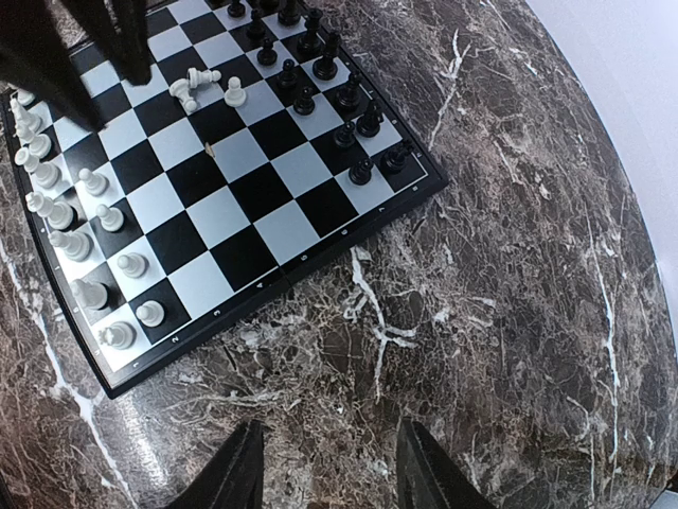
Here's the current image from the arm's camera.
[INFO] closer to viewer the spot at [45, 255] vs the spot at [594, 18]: spot at [45, 255]
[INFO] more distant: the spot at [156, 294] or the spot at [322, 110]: spot at [322, 110]
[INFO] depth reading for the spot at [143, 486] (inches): 7.7
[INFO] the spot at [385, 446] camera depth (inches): 9.1
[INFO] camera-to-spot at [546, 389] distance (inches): 10.4
